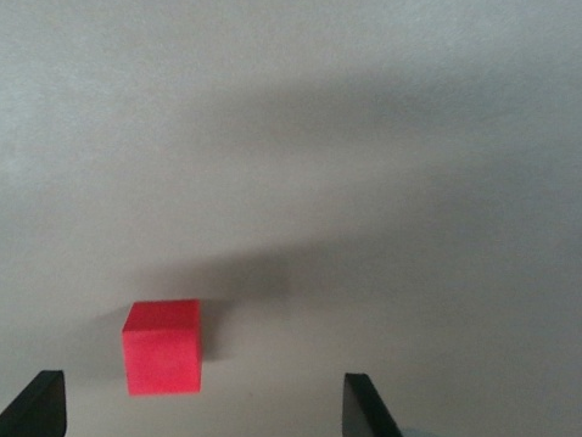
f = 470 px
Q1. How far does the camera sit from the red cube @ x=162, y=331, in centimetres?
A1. 20.4 centimetres

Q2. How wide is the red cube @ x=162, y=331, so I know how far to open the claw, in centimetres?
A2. 3.4 centimetres

